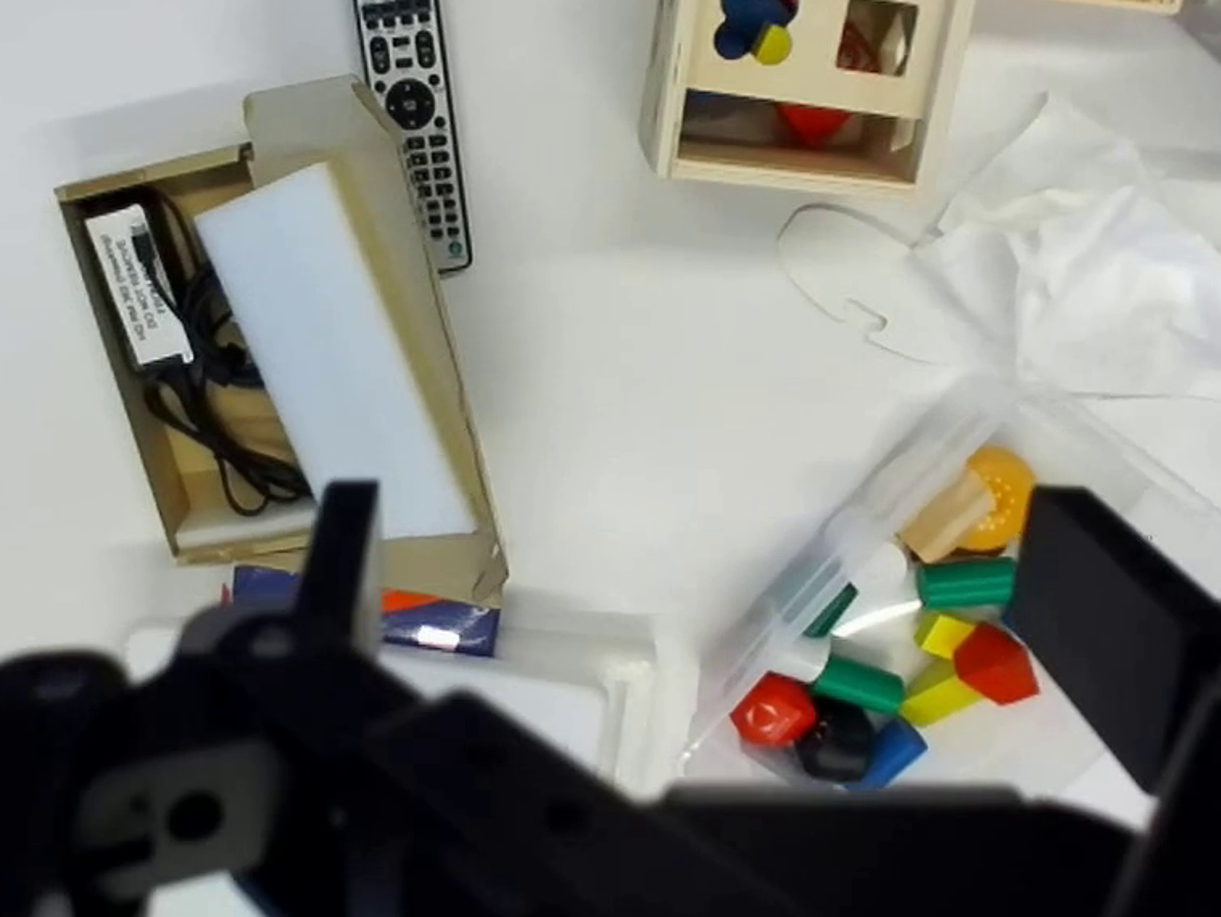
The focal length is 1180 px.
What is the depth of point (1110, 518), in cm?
14.6
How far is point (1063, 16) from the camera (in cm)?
71.4
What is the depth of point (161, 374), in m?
0.81
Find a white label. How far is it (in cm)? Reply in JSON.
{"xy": [153, 331], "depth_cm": 78.7}
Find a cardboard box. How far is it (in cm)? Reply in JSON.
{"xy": [318, 126], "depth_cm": 68.5}
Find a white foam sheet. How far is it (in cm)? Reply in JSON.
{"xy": [276, 234], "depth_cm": 71.7}
